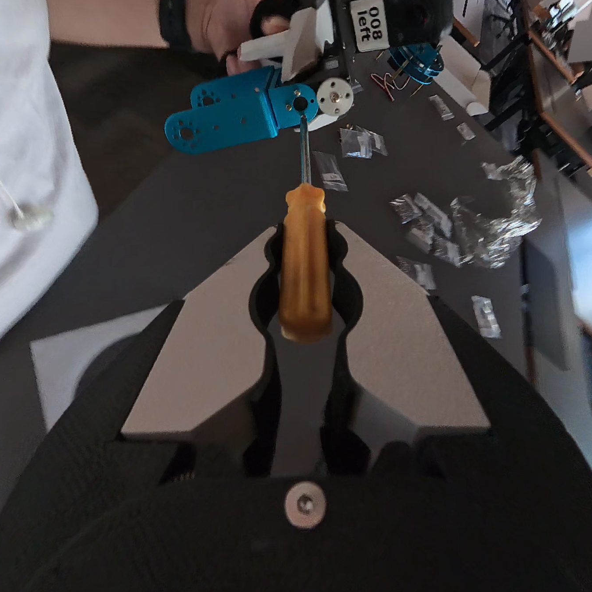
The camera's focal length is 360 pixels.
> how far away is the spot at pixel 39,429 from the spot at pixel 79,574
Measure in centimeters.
24.2 centimetres
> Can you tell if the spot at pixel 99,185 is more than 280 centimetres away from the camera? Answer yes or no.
no
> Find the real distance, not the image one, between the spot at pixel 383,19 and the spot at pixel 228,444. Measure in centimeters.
33.0 centimetres
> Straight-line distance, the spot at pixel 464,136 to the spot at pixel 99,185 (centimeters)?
128.1 centimetres
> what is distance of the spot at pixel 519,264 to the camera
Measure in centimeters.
65.3 centimetres
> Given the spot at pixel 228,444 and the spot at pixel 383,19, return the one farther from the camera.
the spot at pixel 383,19
